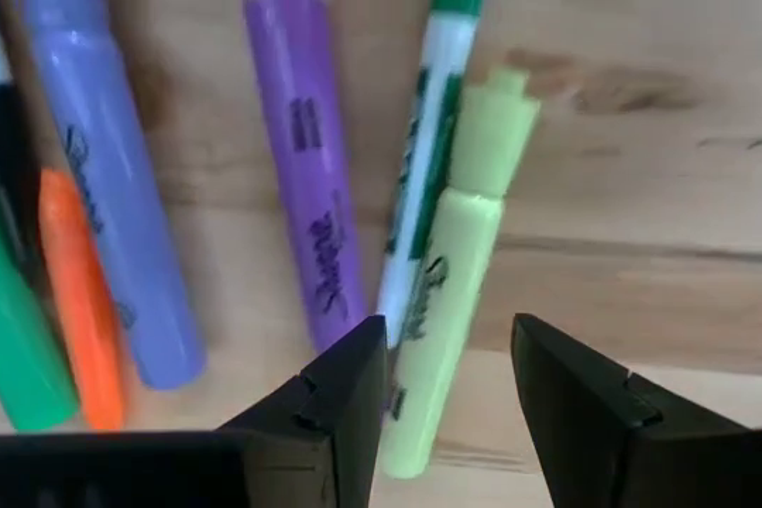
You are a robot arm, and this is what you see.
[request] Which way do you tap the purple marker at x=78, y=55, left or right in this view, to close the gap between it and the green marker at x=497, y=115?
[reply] right
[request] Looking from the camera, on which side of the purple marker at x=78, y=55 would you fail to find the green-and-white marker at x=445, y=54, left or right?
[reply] left
